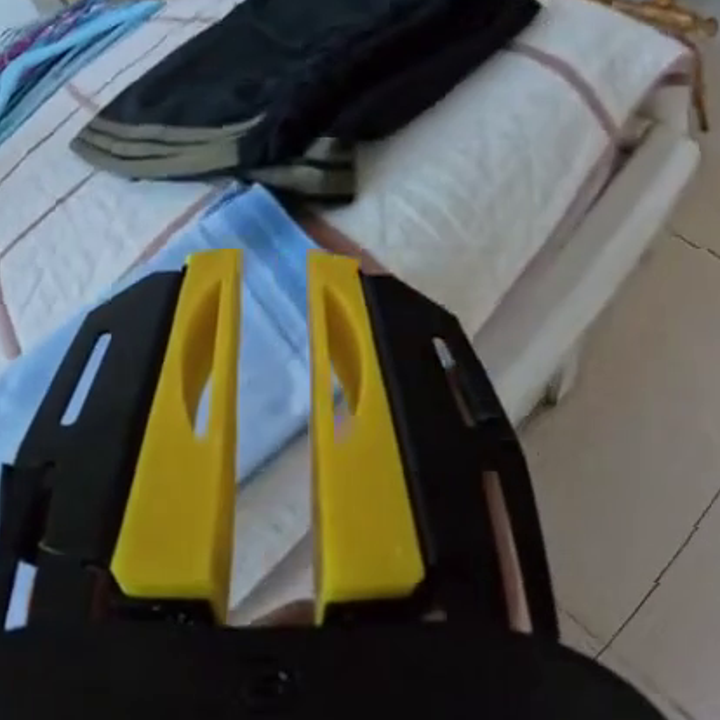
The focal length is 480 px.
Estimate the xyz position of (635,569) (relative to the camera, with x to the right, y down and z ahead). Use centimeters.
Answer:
(43.1, 32.1, 66.2)

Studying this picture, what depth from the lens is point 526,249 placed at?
0.800 feet

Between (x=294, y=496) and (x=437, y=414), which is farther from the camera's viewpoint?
(x=294, y=496)

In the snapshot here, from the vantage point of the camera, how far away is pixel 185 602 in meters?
0.060

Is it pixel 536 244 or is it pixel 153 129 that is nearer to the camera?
pixel 536 244

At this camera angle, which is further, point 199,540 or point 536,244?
point 536,244

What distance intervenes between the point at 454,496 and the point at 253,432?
0.502 ft

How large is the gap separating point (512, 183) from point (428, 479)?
0.217 meters

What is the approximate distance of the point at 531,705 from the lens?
0.048m

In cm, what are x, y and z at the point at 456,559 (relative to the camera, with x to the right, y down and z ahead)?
(1.4, 2.8, 6.7)

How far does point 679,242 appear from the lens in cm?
90.3

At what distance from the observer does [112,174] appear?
0.369 metres

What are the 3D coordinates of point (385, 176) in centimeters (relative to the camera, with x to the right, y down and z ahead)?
(1.5, -9.8, 25.3)

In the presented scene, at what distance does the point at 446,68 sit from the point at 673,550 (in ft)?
2.482

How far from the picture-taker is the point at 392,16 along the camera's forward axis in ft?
0.789

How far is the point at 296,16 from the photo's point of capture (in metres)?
0.366

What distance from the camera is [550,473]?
0.775 meters

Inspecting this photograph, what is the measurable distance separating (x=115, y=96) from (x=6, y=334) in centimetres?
31.1

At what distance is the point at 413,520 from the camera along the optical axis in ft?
0.233

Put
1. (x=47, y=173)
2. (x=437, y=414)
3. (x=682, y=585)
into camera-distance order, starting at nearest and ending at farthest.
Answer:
(x=437, y=414) < (x=47, y=173) < (x=682, y=585)

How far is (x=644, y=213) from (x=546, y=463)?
0.554 metres

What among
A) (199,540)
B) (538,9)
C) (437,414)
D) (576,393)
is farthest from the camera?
(576,393)

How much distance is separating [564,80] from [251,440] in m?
0.278
